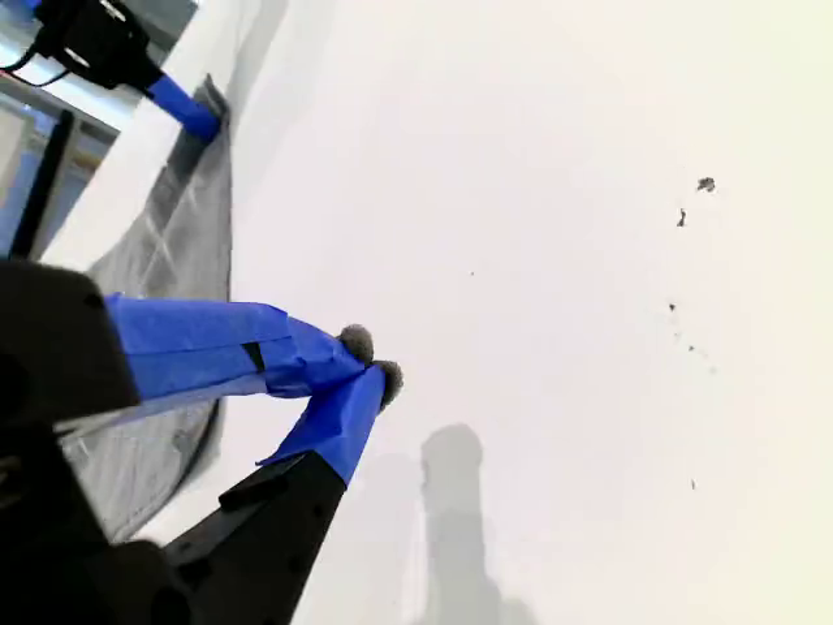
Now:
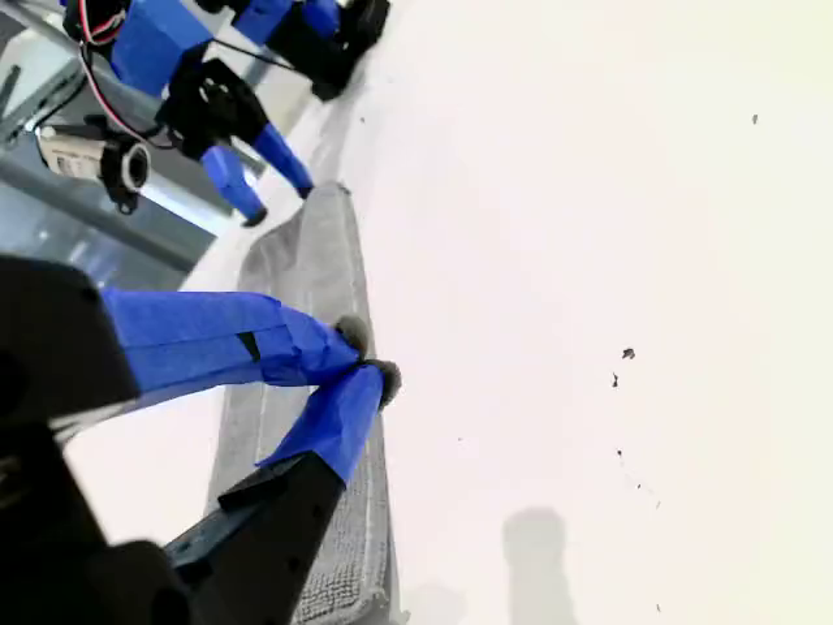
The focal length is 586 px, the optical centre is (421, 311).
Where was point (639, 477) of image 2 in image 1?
[696, 338]
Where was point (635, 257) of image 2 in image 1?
[738, 60]
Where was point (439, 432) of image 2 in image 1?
[455, 262]
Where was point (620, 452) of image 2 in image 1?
[673, 306]
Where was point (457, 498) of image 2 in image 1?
[469, 335]
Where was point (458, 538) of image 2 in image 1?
[467, 378]
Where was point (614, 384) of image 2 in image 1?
[682, 225]
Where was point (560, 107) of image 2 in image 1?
out of view
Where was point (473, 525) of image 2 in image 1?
[485, 366]
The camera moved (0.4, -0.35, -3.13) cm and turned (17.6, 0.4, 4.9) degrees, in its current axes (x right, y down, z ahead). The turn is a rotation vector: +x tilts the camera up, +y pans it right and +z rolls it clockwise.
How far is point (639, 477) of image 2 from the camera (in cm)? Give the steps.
Same point in image 1: (696, 338)
Lens distortion: small
Without the rotation = (696, 338) rotated by (-17.6, -0.4, -4.9) degrees = (716, 501)
Disparity in x = 716 - 639 = 77 px
Pixels from centre = 716 - 421 = 295 px
Depth = (focal length * move right - pixels from centre * move ahead) / disparity = (586 * 0.4 - 295 * (-3.13)) / 77 = (234.4 - (-923.35)) / 77 = 1157.75 / 77 = 15.0 cm
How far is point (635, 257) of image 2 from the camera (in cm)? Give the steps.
Same point in image 1: (738, 60)
Lens distortion: small
Without the rotation = (738, 60) rotated by (-17.6, -0.4, -4.9) degrees = (694, 231)
Disparity in x = 694 - 635 = 59 px
Pixels from centre = 694 - 421 = 273 px
Depth = (focal length * move right - pixels from centre * move ahead) / disparity = (586 * 0.4 - 273 * (-3.13)) / 59 = (234.4 - (-854.49)) / 59 = 1088.89 / 59 = 18.5 cm
